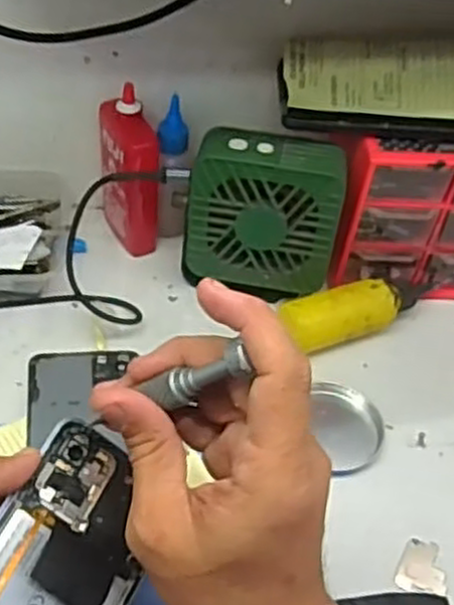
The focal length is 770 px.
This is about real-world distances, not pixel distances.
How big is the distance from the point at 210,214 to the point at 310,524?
26.5cm

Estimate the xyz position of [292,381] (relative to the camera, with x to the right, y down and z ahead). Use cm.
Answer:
(2.3, 2.9, 27.9)

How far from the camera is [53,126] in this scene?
557 mm

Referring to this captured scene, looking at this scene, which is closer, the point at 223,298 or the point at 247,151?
the point at 223,298

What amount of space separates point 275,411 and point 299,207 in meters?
0.24

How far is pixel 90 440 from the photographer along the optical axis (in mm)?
358

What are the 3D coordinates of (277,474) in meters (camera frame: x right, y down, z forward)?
(0.018, 0.063, 0.276)

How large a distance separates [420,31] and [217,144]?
0.15m

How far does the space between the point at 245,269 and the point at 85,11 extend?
0.627 ft

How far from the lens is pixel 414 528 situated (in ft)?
1.44

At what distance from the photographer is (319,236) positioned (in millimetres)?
505

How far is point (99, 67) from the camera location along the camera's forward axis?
1.719ft

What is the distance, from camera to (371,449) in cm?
47.4

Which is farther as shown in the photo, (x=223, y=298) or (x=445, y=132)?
(x=445, y=132)

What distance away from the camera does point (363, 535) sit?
435 mm

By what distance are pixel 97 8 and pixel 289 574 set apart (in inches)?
13.95

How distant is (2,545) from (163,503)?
8.2 centimetres

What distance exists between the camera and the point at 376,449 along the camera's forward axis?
474mm

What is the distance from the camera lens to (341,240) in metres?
0.52

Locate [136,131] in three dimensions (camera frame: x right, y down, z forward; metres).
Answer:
(-0.061, -0.112, 0.514)
